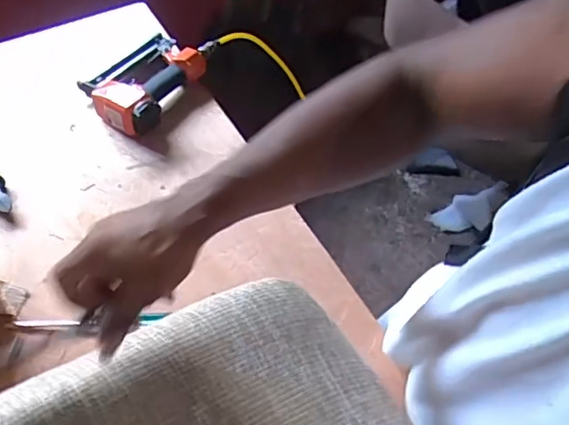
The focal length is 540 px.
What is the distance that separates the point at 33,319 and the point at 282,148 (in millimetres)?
437

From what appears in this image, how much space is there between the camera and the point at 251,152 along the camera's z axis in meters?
0.42

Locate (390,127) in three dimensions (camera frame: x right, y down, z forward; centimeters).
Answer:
(7.9, -6.5, 41.0)

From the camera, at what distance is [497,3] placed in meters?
1.32

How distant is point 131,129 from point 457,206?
989 mm

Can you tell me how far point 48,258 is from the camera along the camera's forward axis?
720 millimetres

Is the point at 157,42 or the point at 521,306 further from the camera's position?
the point at 157,42

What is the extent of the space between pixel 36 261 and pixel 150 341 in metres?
0.33

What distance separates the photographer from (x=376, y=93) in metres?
0.40

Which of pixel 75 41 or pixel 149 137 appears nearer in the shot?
pixel 149 137

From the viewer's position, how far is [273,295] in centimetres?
55.6

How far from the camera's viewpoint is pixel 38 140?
2.703 ft

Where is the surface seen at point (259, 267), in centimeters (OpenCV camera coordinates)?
(-3.5, 7.4, 73.6)

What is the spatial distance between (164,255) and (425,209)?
1281 millimetres

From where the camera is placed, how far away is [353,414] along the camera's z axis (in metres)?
0.52

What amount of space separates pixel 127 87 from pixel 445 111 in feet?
1.84

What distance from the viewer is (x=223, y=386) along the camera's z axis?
1.550 feet

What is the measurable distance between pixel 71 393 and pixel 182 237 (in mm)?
164

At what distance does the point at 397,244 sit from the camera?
1.53 meters

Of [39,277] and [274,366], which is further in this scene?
[39,277]

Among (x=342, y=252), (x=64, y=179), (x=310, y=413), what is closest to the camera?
(x=310, y=413)

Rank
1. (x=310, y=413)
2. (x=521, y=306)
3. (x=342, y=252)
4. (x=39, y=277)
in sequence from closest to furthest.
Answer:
1. (x=521, y=306)
2. (x=310, y=413)
3. (x=39, y=277)
4. (x=342, y=252)

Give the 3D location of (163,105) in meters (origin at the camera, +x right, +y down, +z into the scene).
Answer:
(-0.198, -0.174, 0.851)
